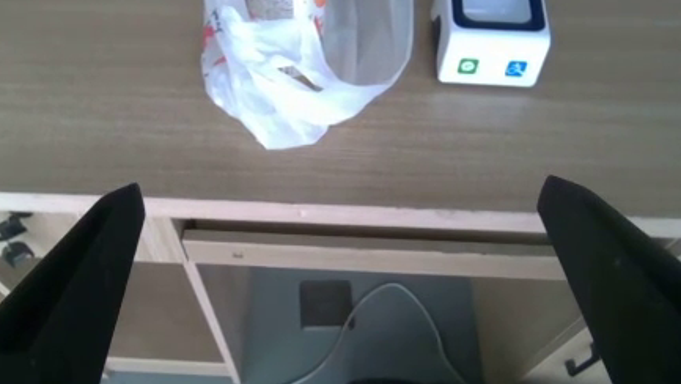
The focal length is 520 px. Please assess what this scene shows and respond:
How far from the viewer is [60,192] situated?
41.1cm

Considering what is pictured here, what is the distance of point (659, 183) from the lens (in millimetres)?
472

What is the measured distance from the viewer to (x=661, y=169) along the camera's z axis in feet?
1.58

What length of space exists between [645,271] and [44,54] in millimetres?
565

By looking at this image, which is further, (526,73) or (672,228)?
(526,73)

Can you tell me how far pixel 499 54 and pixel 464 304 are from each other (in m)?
0.74

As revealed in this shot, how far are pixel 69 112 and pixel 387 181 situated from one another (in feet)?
0.98

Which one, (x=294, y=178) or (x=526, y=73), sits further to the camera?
(x=526, y=73)

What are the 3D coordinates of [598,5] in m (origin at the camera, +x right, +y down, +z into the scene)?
(0.286, -0.207, 0.621)

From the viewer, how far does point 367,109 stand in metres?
0.50

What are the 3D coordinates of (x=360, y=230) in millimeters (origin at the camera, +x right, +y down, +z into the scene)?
(20, 40, 530)

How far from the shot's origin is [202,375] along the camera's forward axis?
99.9cm

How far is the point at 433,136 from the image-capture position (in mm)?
483

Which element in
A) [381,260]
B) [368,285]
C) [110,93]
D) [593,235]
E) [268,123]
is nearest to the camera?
[593,235]

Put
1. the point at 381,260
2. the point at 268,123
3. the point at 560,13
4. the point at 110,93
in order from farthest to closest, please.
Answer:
the point at 560,13 > the point at 381,260 > the point at 110,93 > the point at 268,123

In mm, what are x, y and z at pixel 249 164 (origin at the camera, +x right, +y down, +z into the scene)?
(-78, -23, 444)

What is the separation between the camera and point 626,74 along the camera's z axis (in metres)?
0.55

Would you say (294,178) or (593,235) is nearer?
(593,235)

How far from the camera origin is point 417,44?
1.824 ft

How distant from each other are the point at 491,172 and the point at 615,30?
0.26 meters

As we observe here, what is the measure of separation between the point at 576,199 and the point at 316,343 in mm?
987

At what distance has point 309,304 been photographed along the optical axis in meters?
1.10

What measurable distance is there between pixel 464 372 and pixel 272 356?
1.254 ft
